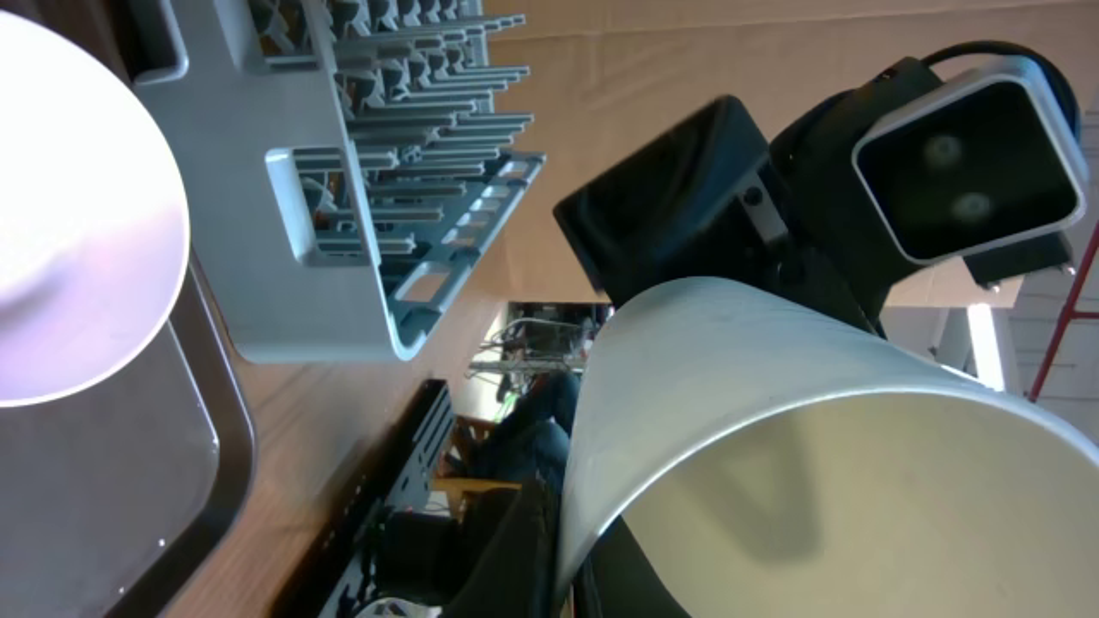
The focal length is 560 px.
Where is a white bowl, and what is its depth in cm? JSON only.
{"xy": [93, 199], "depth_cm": 22.1}
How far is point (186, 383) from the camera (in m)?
0.293
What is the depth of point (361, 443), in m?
0.477
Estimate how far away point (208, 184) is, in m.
0.280
